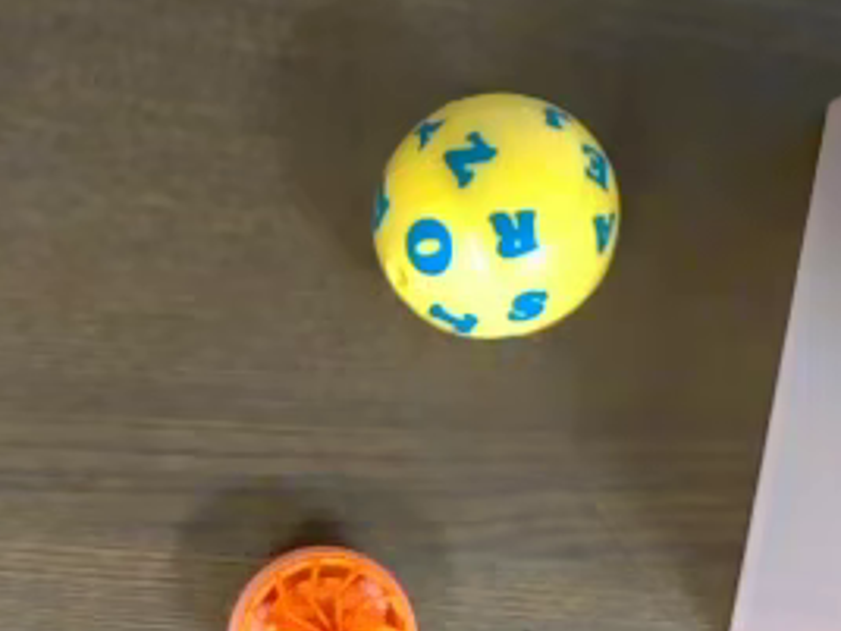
Operator: Could you tell me the width of the yellow ball?
Robot: 2.4 inches
